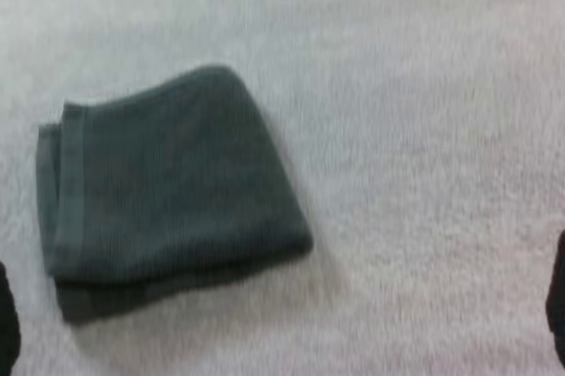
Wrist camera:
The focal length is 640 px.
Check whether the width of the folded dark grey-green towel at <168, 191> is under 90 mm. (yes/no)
no
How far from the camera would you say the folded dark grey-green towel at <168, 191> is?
approx. 13.6 in
